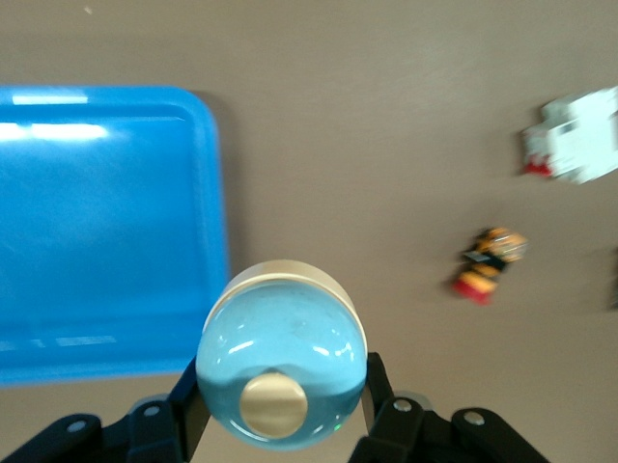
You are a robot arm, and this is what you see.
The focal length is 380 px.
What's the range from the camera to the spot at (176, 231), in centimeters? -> About 35.5 cm.
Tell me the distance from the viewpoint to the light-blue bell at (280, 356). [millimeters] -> Depth: 113 mm.
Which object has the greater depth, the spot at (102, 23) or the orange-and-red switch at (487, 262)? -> The orange-and-red switch at (487, 262) is farther.
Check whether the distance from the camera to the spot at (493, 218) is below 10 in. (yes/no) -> No.
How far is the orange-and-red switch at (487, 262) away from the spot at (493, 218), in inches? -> Around 2.0 in.
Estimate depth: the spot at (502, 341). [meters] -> Roughly 0.432 m from the viewpoint.
